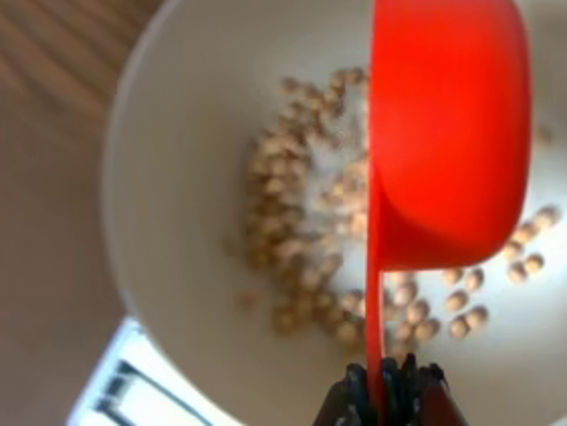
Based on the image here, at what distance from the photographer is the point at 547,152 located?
22.0 centimetres

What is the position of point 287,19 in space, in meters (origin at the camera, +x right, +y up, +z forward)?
(0.002, 0.068, 0.229)

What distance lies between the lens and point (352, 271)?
0.230 metres

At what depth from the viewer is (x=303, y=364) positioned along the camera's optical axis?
218 mm

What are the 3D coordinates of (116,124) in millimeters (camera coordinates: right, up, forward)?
(-49, 26, 201)

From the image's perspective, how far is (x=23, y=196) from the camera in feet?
1.079

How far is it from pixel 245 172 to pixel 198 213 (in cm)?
2.9

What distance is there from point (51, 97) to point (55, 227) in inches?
2.56

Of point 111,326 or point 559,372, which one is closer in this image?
point 559,372

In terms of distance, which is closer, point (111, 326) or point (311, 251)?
point (311, 251)

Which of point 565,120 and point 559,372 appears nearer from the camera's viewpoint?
point 559,372

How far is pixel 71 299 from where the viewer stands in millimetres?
311

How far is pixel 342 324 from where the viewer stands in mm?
227

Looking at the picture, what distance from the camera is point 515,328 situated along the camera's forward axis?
0.692 ft

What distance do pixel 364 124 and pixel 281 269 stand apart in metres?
0.061

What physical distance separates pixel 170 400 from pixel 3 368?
0.093m

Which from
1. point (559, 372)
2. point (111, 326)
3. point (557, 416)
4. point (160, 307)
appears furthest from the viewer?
point (111, 326)

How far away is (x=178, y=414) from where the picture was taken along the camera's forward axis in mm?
267

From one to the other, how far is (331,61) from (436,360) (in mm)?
115

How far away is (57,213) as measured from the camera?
1.056 ft

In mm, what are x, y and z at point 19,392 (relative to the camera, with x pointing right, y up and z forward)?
(-116, -80, 309)

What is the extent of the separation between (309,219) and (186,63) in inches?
2.67

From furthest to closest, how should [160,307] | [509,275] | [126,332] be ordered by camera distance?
[126,332], [509,275], [160,307]
